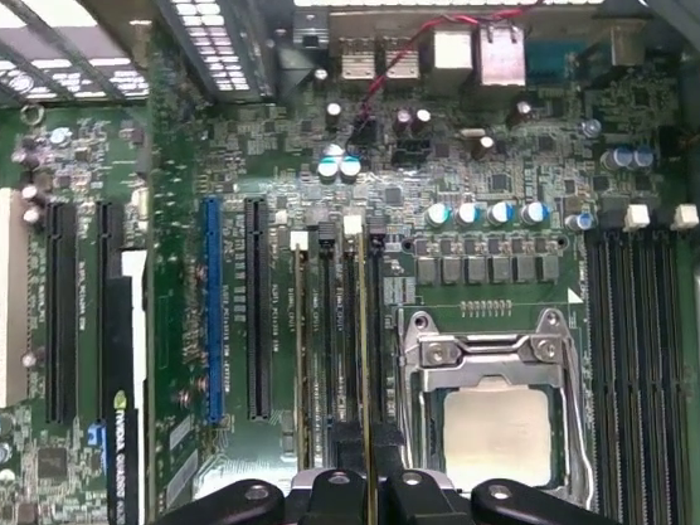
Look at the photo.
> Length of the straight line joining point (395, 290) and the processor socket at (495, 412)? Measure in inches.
roughly 2.5 inches
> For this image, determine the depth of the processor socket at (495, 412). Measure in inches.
roughly 8.1 inches
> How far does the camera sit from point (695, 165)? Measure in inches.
roughly 8.5 inches
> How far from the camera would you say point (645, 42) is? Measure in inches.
roughly 8.2 inches
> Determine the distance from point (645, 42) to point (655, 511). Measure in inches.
roughly 7.7 inches
